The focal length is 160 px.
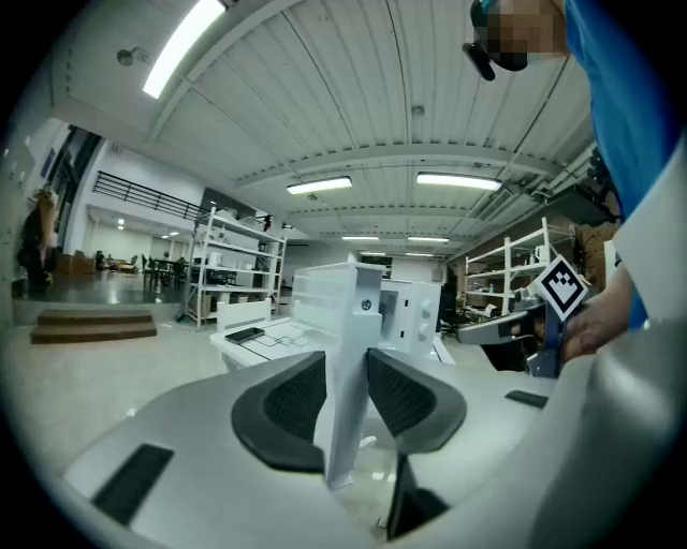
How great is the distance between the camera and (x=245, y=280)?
13.565 feet

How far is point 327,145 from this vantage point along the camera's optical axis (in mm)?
1984

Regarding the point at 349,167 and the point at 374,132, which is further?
the point at 349,167

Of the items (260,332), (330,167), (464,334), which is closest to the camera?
(464,334)

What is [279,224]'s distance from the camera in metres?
4.26

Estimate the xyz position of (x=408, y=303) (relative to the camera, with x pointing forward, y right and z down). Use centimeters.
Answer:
(49.7, 20.3, 9.9)

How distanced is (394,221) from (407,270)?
1.56m

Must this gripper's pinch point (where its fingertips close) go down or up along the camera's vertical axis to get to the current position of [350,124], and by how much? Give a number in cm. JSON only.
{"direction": "up", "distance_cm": 189.2}

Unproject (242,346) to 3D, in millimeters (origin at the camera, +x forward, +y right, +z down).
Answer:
(453, -336, 241)

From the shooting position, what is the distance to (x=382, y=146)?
187.6 cm

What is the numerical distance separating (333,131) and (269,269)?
331.0 centimetres

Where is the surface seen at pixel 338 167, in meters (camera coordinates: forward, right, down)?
(2.472, -0.109, -1.787)

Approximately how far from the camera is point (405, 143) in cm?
176.0

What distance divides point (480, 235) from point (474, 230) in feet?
1.32

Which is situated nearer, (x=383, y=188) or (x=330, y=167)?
(x=330, y=167)

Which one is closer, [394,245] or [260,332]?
[260,332]

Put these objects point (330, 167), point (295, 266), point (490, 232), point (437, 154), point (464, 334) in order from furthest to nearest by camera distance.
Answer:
1. point (295, 266)
2. point (490, 232)
3. point (330, 167)
4. point (437, 154)
5. point (464, 334)

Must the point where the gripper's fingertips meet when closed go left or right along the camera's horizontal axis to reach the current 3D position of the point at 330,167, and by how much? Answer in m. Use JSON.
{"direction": "left", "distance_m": 0.239}

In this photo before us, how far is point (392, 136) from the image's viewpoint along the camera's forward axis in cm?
170.8

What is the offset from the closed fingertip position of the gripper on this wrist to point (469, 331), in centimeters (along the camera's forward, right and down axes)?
(7.9, 16.7, 2.9)

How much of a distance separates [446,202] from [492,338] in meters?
3.87

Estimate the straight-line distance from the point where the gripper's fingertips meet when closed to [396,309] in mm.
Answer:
423

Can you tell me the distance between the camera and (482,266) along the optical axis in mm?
3584

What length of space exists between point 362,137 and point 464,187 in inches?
80.91

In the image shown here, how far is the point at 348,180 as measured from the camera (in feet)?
7.41

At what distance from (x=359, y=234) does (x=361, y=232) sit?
3.83 inches

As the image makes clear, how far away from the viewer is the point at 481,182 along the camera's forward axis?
5.451 feet
